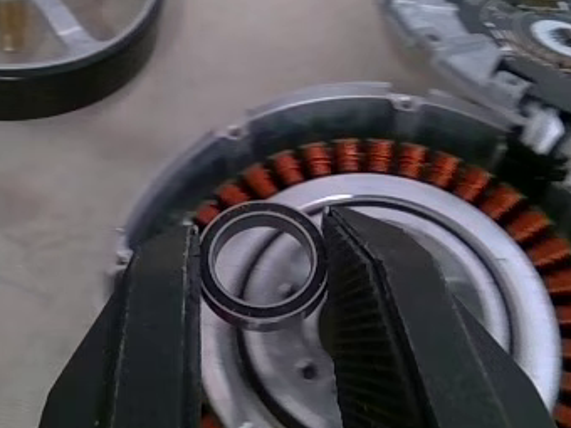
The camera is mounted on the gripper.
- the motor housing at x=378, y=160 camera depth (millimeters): 136
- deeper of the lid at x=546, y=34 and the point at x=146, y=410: lid at x=546, y=34
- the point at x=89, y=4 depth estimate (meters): 0.175
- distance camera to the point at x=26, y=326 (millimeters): 139
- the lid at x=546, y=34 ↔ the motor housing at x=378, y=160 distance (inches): 2.3
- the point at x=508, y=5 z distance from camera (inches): 6.6
